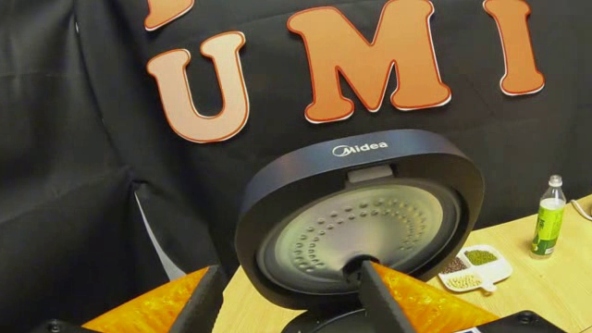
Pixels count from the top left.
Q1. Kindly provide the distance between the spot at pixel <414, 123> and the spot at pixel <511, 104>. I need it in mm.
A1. 283 mm.

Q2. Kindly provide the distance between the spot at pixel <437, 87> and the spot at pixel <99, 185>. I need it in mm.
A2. 998 mm.

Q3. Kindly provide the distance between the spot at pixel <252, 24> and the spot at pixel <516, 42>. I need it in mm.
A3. 708 mm.

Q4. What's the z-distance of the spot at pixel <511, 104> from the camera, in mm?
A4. 601 mm.

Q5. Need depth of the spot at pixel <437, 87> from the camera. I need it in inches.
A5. 24.8 in.

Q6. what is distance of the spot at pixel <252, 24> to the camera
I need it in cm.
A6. 67.1 cm.

